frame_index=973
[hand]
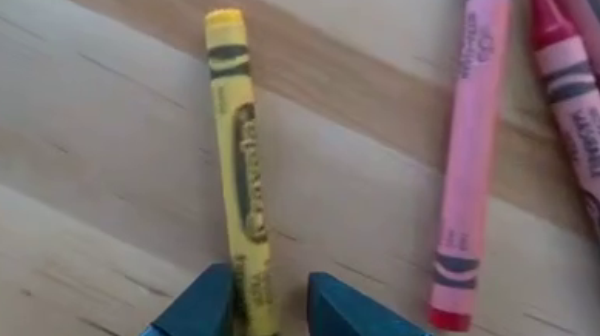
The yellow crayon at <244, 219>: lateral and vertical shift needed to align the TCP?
0.8cm left / 1.5cm up
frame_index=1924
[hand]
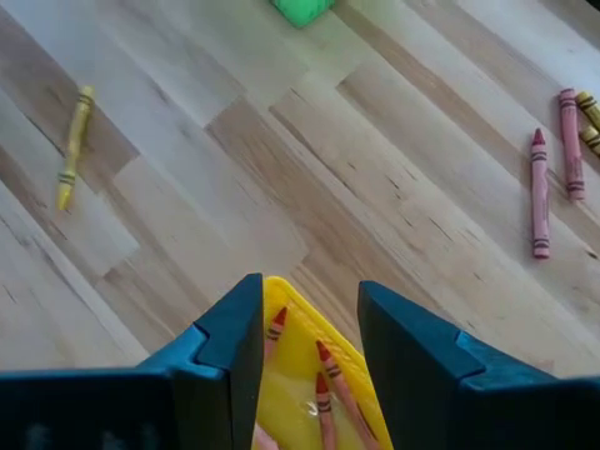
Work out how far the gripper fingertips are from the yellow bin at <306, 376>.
17.4cm
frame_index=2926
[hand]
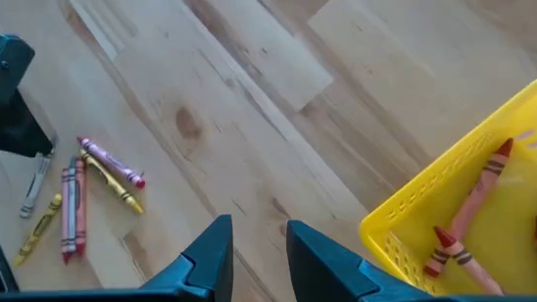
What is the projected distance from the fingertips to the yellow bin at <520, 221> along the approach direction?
6.6cm
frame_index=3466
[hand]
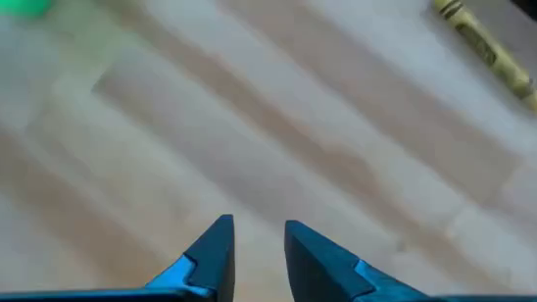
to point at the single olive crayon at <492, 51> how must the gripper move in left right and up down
13.3cm right / 6.0cm up
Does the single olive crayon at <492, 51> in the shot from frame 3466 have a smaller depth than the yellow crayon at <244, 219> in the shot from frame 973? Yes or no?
No
